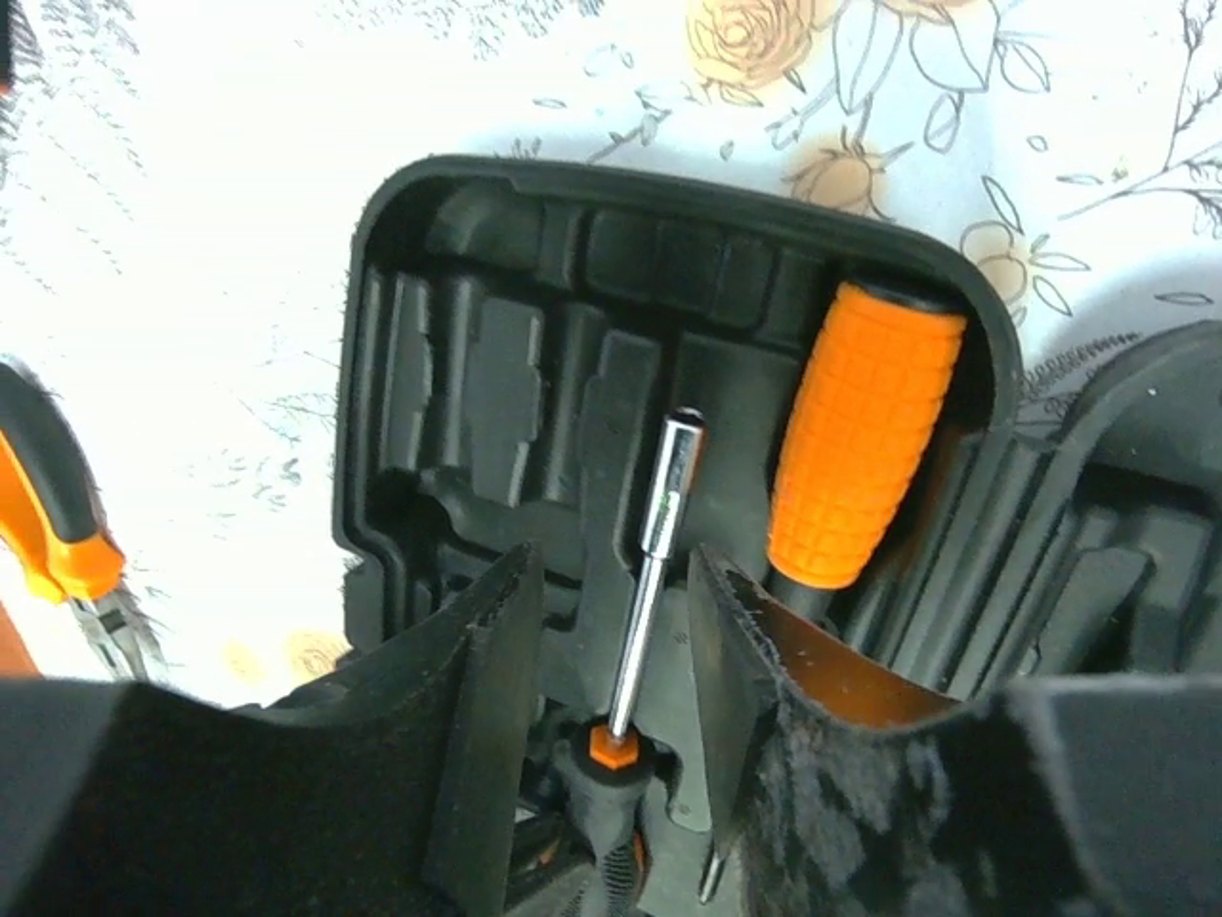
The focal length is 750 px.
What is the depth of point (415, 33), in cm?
17.7
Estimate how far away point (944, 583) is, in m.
0.15
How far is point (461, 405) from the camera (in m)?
0.18
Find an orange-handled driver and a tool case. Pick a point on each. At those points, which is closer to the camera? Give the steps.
Orange-handled driver: pixel (881, 367), depth ≈ 13.3 cm
Tool case: pixel (541, 306), depth ≈ 16.1 cm
Depths: 13.3 < 16.1
Answer: orange-handled driver
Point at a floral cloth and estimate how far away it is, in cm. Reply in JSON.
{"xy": [197, 148], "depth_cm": 21.1}
